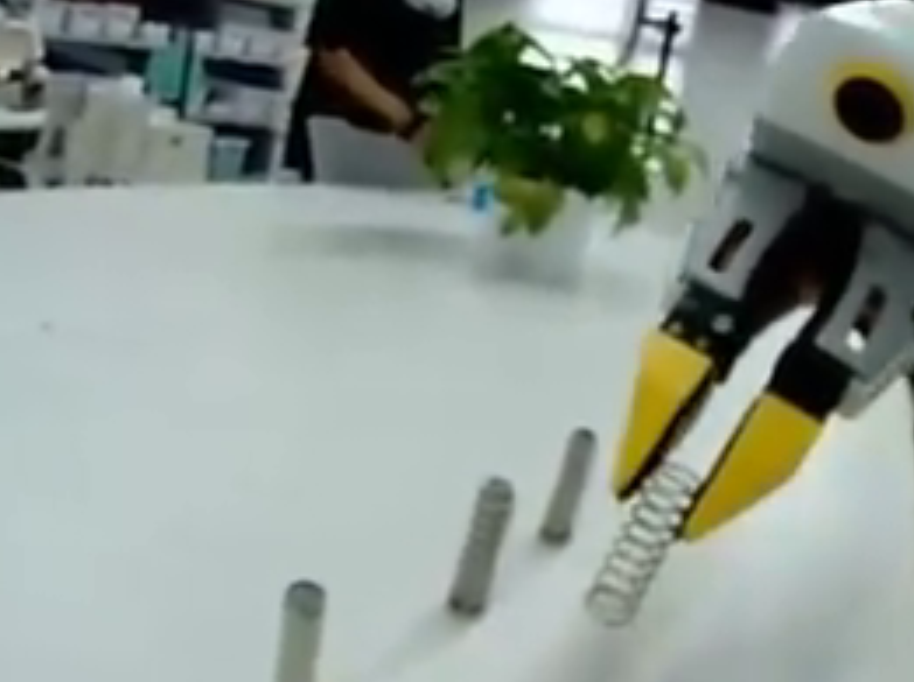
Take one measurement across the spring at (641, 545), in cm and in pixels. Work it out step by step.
Actual span ≈ 4.9 cm
Edges: (603, 623), (681, 467)
Span in pixels = √((681 - 603)² + (623 - 467)²) = 174 px
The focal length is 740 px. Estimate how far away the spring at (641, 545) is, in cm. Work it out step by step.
Distance from the camera = focal length · actual span / span in pixels = 740 · 4.9 / 174 = 20.8 cm
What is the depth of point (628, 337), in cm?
78.2
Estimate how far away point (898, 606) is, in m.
0.349
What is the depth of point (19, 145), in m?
2.553
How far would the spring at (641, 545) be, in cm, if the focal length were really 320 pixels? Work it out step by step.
Distance from the camera = focal length · actual span / span in pixels = 320 · 4.9 / 174 = 9.0 cm
